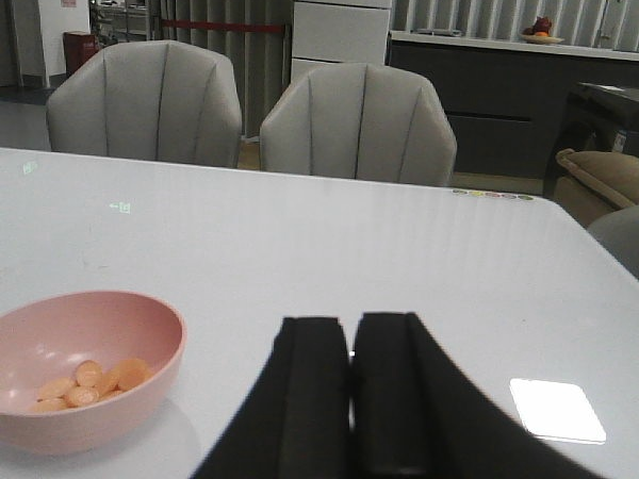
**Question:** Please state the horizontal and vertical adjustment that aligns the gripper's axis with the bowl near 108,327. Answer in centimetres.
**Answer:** Shift 17.3 centimetres left and 14.5 centimetres down.

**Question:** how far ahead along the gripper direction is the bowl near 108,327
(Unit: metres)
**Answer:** 0.233 metres along the approach axis.

